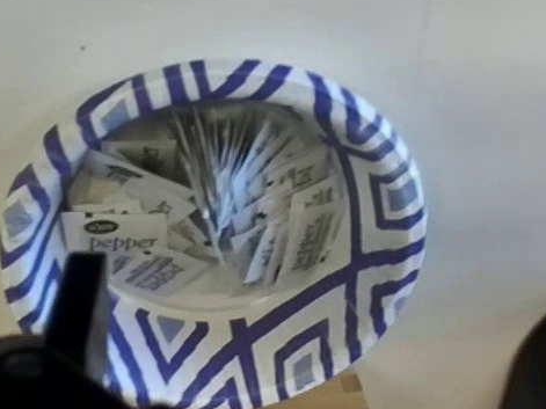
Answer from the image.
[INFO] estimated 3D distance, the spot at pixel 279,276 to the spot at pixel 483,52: 4.3 inches
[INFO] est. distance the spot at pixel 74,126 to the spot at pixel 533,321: 9.0 inches
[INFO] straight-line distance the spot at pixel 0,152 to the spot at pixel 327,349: 5.7 inches
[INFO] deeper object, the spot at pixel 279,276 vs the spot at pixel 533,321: The spot at pixel 533,321
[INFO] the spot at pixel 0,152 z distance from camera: 11.8 inches
